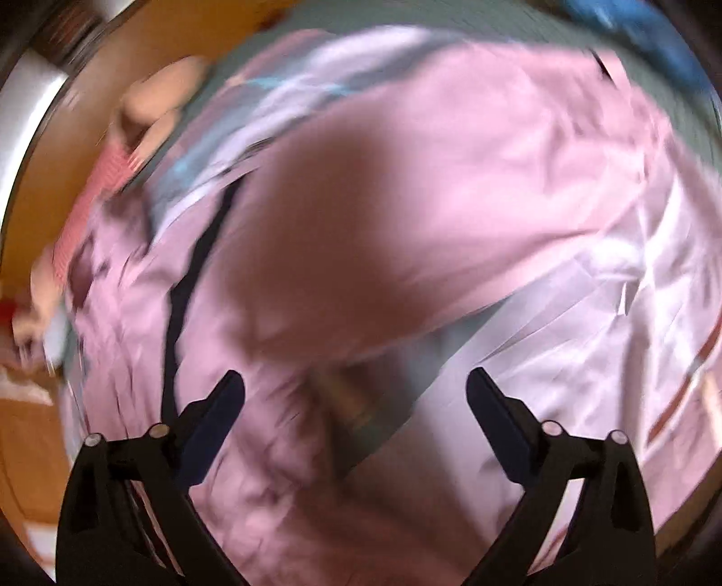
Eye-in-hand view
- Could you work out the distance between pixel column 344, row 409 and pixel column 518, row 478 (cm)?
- 10.3 cm
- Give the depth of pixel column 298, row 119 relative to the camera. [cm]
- 24.2 cm
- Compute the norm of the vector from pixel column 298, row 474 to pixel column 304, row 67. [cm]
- 45.5 cm
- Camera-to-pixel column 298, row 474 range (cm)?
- 12.9 cm
